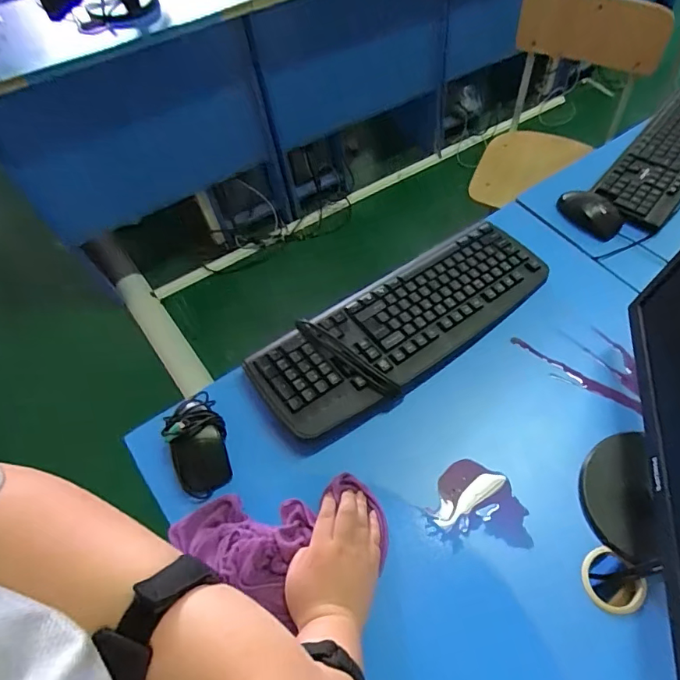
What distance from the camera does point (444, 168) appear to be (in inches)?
79.25

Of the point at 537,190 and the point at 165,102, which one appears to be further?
the point at 165,102

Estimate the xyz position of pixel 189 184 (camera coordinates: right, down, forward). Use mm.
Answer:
(-456, -479, 1637)

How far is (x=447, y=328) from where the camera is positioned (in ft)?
2.154

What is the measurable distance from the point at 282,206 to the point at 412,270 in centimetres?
122.6

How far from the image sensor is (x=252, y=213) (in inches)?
71.29

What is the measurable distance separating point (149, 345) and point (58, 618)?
1.835 m

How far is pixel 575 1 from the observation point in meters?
1.069

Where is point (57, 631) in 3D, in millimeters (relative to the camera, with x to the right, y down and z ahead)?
(-135, 143, 248)

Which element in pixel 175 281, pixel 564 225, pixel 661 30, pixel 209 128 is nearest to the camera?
pixel 564 225

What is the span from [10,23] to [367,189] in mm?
1076

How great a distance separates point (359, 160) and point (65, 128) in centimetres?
91.2

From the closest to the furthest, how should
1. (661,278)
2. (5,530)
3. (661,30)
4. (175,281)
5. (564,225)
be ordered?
(5,530), (661,278), (564,225), (661,30), (175,281)

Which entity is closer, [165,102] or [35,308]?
[165,102]

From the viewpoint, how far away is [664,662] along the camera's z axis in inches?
16.60

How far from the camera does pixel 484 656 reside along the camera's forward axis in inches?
18.86

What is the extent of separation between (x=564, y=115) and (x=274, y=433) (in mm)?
2475

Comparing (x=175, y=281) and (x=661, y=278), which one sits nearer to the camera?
(x=661, y=278)

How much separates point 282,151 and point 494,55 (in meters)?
0.907

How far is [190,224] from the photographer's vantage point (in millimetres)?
1755

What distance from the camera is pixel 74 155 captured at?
137.5 cm

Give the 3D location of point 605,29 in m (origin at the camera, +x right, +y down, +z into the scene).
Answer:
(0.641, -0.743, 1.129)

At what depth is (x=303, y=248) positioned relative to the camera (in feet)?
6.337
